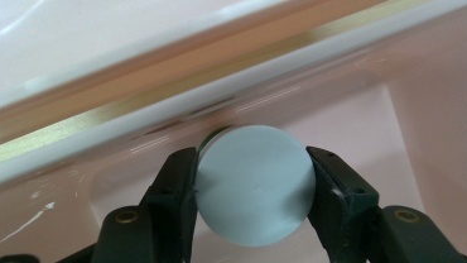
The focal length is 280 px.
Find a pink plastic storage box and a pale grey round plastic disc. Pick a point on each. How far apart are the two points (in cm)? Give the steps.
Pink plastic storage box: at (436, 95), depth ≈ 15.1 cm
Pale grey round plastic disc: at (254, 186), depth ≈ 9.0 cm
Gap across the image ≈ 11.6 cm
Depth gap = 15.1 - 9.0 = 6.1 cm
Straight-line distance = sqrt(gap across the image^2 + depth gap^2) = sqrt(11.6^2 + 6.1^2) = 13.1 cm
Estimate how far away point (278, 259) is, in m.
0.18
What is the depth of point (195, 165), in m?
0.10
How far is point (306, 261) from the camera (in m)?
0.18
